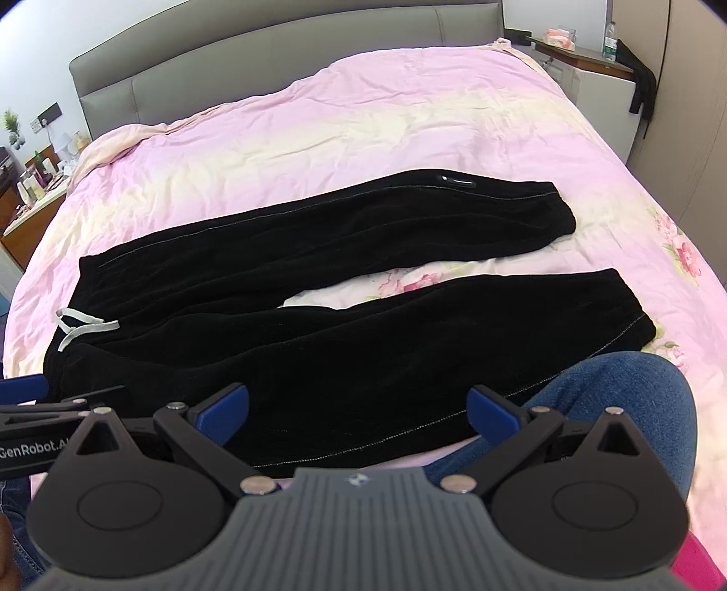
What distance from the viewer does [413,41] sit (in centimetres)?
103.2

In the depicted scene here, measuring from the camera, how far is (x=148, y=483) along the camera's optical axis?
0.163 feet

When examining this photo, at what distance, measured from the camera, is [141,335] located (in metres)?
0.438

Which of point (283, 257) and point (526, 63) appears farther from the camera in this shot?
point (526, 63)

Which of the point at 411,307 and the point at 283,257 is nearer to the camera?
the point at 411,307

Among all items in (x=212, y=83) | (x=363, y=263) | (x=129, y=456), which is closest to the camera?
(x=129, y=456)

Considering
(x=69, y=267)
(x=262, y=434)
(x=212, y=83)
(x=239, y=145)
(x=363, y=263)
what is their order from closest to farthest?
(x=262, y=434), (x=363, y=263), (x=69, y=267), (x=239, y=145), (x=212, y=83)

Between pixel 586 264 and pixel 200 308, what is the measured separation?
59.3 cm

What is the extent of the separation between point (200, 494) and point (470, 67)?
115.4 centimetres

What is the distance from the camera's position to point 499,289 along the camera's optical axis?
41.1 centimetres

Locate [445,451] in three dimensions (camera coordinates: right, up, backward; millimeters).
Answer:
(92, -160, -337)

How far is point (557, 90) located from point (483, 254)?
2.633ft

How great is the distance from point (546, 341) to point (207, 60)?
1461 mm

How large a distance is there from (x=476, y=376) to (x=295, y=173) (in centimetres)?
54.2

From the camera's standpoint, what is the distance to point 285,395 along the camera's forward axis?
35.7cm

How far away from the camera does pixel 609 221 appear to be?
0.490 m

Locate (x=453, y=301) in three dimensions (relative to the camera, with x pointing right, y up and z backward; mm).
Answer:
(112, 3, -402)

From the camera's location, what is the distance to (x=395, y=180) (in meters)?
0.553

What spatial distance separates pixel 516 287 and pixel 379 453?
0.886 feet

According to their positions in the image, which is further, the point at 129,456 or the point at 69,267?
the point at 69,267

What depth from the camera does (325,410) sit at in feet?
1.160

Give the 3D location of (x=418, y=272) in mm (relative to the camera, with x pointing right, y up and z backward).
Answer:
(79, 43, -455)

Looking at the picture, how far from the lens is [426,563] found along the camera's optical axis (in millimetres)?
37
